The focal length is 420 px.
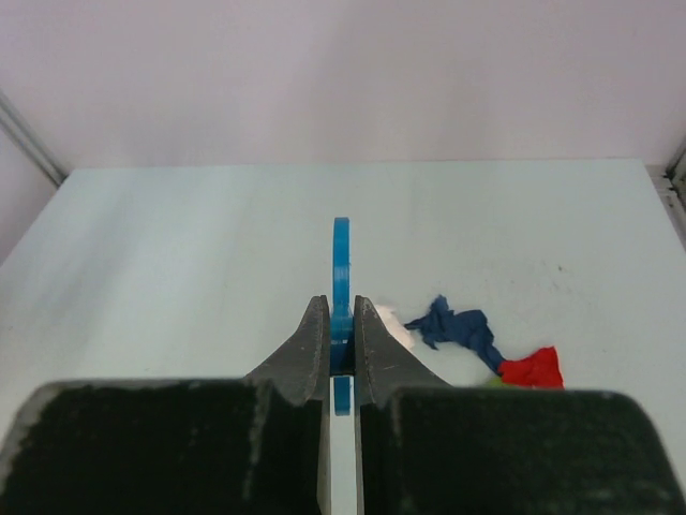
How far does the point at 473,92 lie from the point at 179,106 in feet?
1.637

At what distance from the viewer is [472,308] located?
0.563 metres

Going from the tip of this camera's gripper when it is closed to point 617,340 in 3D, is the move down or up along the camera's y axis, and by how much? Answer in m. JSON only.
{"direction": "down", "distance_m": 0.082}

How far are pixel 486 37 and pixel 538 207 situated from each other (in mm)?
265

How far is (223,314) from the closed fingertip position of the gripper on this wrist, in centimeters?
49.6

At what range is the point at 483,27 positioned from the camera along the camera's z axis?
572mm

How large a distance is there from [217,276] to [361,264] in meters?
0.227

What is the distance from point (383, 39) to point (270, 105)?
220mm

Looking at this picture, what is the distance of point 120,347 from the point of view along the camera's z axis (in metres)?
0.596

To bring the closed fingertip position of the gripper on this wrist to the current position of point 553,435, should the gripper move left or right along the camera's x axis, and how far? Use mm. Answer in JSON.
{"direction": "right", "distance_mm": 17}

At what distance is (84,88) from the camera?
0.727 metres

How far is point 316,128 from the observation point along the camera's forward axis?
2.410 ft

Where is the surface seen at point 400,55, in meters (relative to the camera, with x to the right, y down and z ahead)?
(0.078, -0.303, 0.616)

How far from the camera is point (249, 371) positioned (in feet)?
1.796

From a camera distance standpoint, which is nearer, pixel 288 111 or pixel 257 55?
pixel 257 55

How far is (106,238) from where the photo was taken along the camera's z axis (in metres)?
0.742

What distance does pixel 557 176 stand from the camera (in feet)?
2.282

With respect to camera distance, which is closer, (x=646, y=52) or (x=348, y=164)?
(x=646, y=52)

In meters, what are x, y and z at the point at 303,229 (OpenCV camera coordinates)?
(-0.072, -0.051, 0.692)

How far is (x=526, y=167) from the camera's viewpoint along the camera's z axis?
0.715 metres

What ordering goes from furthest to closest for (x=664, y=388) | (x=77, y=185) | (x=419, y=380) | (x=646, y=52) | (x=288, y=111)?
(x=77, y=185)
(x=288, y=111)
(x=646, y=52)
(x=664, y=388)
(x=419, y=380)

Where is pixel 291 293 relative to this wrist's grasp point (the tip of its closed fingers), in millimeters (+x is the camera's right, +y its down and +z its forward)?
(-82, 32, 466)

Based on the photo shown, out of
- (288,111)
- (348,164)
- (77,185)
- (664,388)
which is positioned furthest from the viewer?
(77,185)

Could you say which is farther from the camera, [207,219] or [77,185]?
[77,185]

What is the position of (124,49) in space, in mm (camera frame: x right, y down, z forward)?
(-356, -335, 661)

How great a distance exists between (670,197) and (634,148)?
0.099 meters

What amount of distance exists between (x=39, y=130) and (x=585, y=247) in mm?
1004
